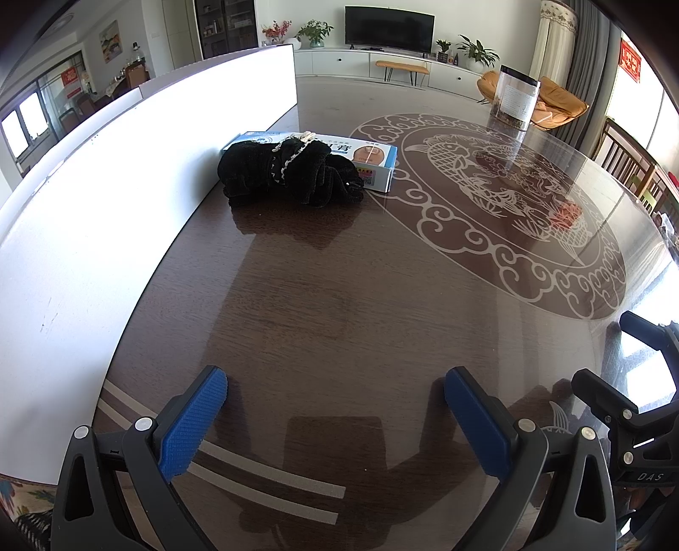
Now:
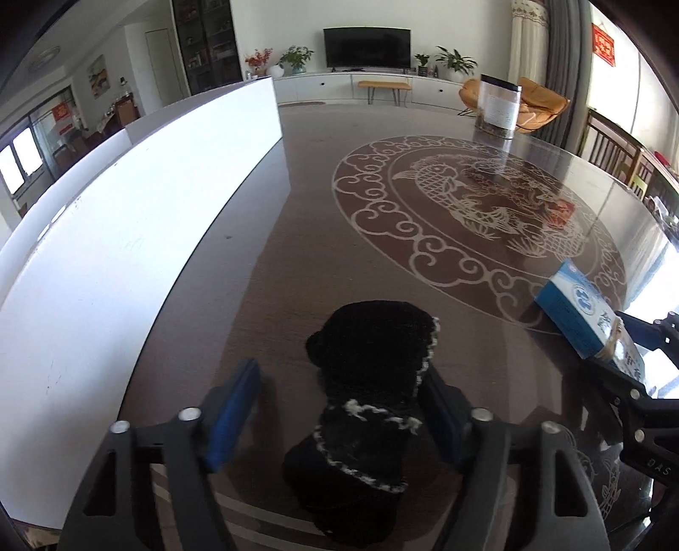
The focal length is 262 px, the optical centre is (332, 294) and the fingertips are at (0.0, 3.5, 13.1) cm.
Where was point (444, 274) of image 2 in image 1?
[450, 241]
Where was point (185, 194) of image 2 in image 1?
[192, 149]
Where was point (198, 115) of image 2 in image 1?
[213, 71]
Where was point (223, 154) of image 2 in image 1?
[236, 112]
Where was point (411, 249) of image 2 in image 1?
[420, 214]
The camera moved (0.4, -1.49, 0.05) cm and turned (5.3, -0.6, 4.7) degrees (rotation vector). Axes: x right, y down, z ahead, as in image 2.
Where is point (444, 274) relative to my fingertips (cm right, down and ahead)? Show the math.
Same point in image 1: (450, 241)
Lens distortion: too large to triangulate
Depth ≈ 17.6 cm
Right of the camera ≈ 8.0 cm
Down from the camera ≈ -1.4 cm
Offset = (right, down, depth) - fingertips = (8.0, -1.4, 17.6) - (0.0, 3.5, 13.1) = (8.0, -4.9, 4.5) cm
Would closing now pinch that exact spot? no
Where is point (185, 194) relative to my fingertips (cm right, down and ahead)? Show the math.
Same point in image 1: (192, 149)
Lens distortion: too large to triangulate
Depth ≈ 17.4 cm
Right of the camera ≈ -11.7 cm
Down from the camera ≈ -8.0 cm
Offset = (right, down, depth) - fingertips = (-11.7, -8.0, 17.4) - (0.0, 3.5, 13.1) = (-11.7, -11.5, 4.3) cm
Would closing now pinch that exact spot? no
